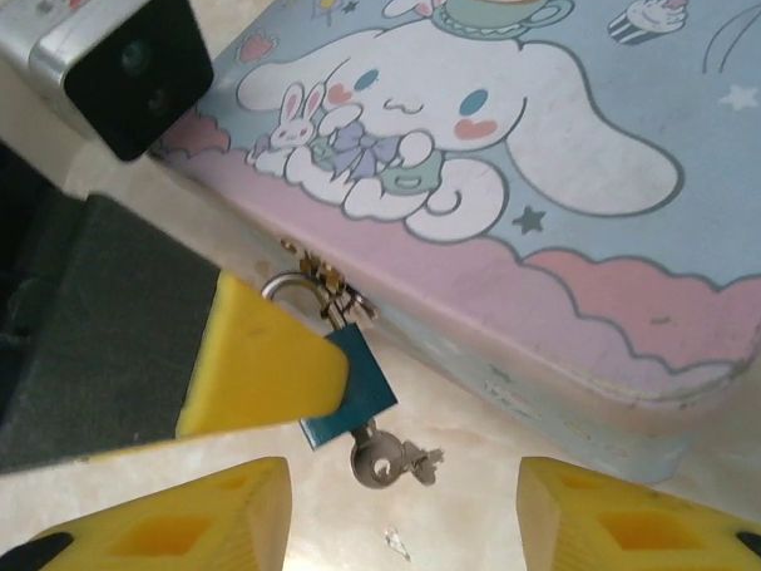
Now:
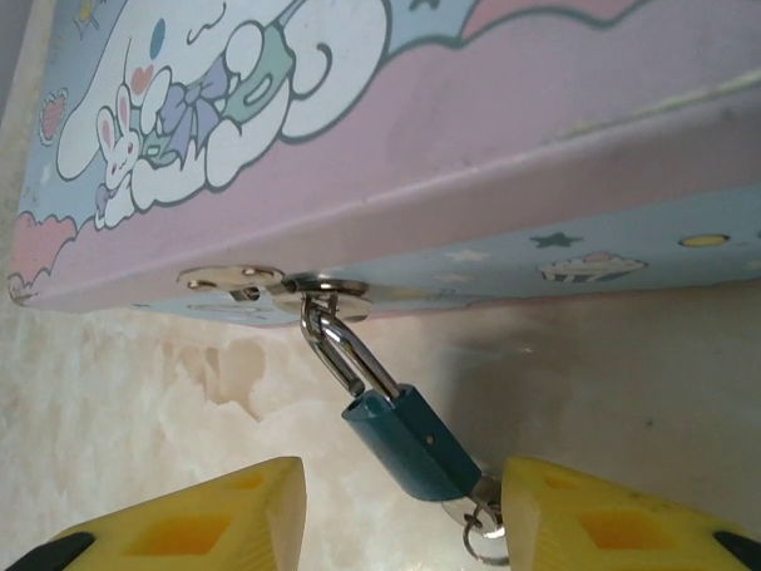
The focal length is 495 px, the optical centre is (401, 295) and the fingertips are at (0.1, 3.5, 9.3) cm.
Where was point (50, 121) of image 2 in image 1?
[251, 49]
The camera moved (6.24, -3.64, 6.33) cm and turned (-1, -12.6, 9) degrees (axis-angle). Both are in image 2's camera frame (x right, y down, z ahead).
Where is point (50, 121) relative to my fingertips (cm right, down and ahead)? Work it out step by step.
In image 1: (251, 49)
Lens distortion: small
Without the rotation = (251, 49) rotated by (1, 12.6, -9) degrees = (328, 68)
Disparity in x = 328 - 50 = 278 px
Pixels from centre = 328 - 401 = -73 px
Depth = (focal length * move right - pixels from centre * move ahead) / disparity = (495 * 6.24 - (-73) * 6.33) / 278 = (3088.8 - (-462.09)) / 278 = 3550.89 / 278 = 12.8 cm
Right of the camera: about -9.2 cm
Down from the camera: about -4.6 cm
From the fingertips = (right, down, depth) - fingertips = (-9.2, -4.6, 12.8) - (0.1, 3.5, 9.3) = (-9.3, -8.1, 3.5) cm
Between the fingers? no
